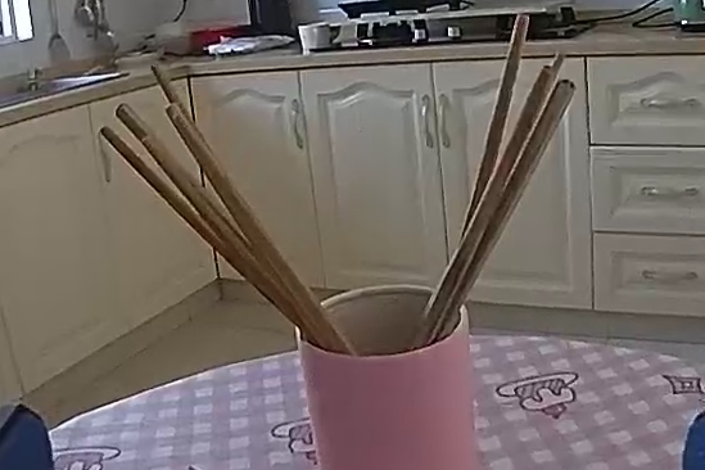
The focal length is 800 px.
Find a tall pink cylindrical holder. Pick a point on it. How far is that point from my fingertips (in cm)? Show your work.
Where the fingertips would meet: at (373, 406), depth ≈ 12.9 cm
Tall pink cylindrical holder: at (393, 409), depth ≈ 33.5 cm
Forward = object depth − fingertip depth = 33.5 − 12.9 = 20.6 cm
Right of the fingertips ≈ 1.0 cm
Down from the fingertips ≈ 5.9 cm
Total distance = √(forward² + right² + down²) = √(20.6² + 1.0² + 5.9²) = 21.5 cm
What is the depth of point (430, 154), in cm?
207.9
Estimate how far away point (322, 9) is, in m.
2.671
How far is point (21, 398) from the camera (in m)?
1.789
